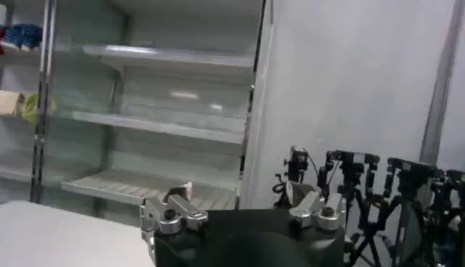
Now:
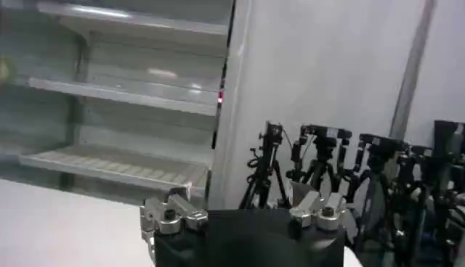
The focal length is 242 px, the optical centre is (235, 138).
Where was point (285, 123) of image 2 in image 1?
[309, 147]
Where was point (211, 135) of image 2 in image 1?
[238, 161]
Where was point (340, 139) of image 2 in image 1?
[367, 164]
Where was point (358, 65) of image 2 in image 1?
[382, 88]
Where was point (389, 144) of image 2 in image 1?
[421, 171]
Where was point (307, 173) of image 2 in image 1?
hidden
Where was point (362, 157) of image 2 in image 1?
[392, 183]
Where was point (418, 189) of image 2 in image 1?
[458, 216]
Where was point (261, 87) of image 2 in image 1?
[284, 112]
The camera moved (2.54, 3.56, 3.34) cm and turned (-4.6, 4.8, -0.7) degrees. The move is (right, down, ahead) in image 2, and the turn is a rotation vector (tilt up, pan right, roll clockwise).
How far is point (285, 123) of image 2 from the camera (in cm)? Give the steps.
In image 1: (309, 147)
Lens distortion: small
Without the rotation = (309, 147) rotated by (4.6, -4.8, 0.7) degrees = (287, 128)
Disparity in y = 128 - 123 = 5 px, too small to triangulate
Depth ~ 155.9 cm
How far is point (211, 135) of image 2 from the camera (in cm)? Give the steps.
In image 1: (238, 161)
Lens distortion: small
Without the rotation = (238, 161) rotated by (4.6, -4.8, 0.7) degrees = (218, 141)
Disparity in x = 218 - 211 = 7 px, too small to triangulate
Depth ~ 141.6 cm
